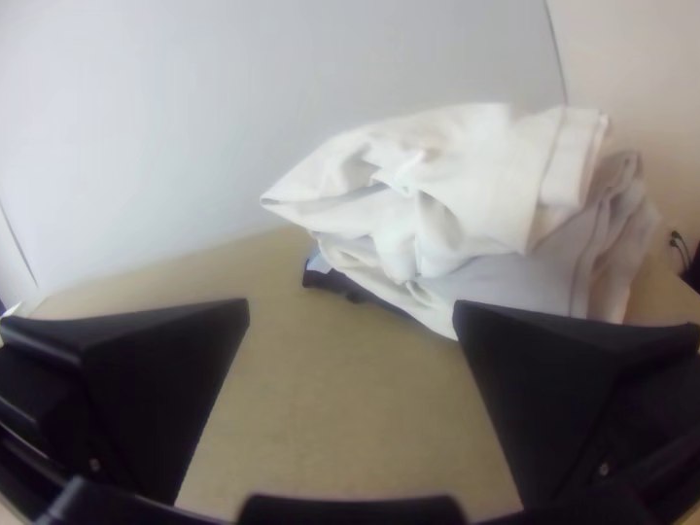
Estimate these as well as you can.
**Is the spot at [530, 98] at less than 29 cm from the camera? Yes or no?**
No.

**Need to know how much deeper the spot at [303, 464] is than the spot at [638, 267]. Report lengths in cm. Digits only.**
5.8

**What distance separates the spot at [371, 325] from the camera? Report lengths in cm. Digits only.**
29.5

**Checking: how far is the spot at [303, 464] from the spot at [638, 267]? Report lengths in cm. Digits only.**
23.2

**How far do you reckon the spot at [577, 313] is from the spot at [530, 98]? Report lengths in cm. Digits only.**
69.3

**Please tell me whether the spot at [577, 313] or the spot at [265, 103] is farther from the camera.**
spot at [265, 103]

